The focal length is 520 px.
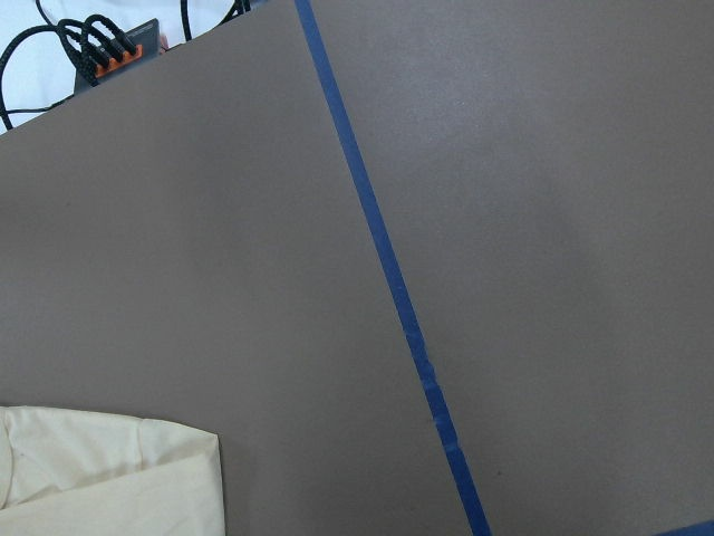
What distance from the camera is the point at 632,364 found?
0.944ft

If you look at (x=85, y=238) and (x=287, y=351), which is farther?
(x=85, y=238)

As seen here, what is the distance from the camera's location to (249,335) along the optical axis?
13.46 inches

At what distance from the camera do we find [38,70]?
0.54m

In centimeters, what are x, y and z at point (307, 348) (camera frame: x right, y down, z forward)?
(-3.3, 5.3, 33.2)

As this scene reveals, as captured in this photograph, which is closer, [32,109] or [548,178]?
[548,178]

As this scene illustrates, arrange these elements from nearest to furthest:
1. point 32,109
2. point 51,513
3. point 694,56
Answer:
point 694,56
point 51,513
point 32,109

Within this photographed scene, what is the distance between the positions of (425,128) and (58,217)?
0.28m

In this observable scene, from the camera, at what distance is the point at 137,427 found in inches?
13.64

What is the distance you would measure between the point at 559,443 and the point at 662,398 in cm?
6.1

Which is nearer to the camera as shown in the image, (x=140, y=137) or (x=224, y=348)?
(x=224, y=348)

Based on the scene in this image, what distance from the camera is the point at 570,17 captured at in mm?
319

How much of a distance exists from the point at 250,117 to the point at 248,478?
24.2 centimetres

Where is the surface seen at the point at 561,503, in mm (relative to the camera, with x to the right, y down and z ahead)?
(113, 132, 287)

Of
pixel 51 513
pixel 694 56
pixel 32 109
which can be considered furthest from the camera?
pixel 32 109

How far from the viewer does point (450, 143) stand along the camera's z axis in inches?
12.84

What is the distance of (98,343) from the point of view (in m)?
0.37

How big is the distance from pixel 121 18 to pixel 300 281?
1.192 feet

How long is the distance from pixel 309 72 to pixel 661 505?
1.105 feet

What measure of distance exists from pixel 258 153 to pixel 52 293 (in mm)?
187

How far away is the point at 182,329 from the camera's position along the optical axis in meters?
0.35

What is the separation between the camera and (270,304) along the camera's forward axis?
34.1 cm

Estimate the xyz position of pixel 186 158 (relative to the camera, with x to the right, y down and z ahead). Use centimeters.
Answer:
(-12.3, -7.7, 36.9)
